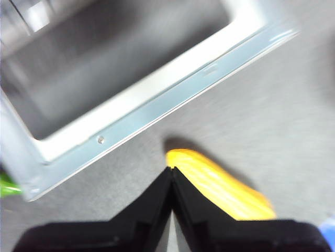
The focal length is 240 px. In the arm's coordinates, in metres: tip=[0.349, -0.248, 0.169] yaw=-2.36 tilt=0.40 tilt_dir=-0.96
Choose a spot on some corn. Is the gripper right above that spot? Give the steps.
Corn: pixel (219, 183)
Going straight down, the gripper lands at: (163, 156)
Error right in the picture ≈ 0.057 m
Error up in the picture ≈ -0.025 m
Picture right, in the arm's axes = (cos(yaw), sin(yaw)) = (cos(-2.36), sin(-2.36)) = (-0.710, -0.704)
Picture up, in the arm's axes = (-sin(yaw), cos(yaw)) = (0.704, -0.710)
Move = error right * picture right + error up * picture up = 0.057 * (-0.710, -0.704) + (-0.025) * (0.704, -0.710) = (-0.058, -0.022) m
Goal = tip + move = (0.349, -0.248) + (-0.058, -0.022) = (0.291, -0.270) m
Length of the move = sqrt((-0.058)^2 + (-0.022)^2) = 0.062 m
Lined up (within 0.02 m)? 0.062 >= 0.02, so no
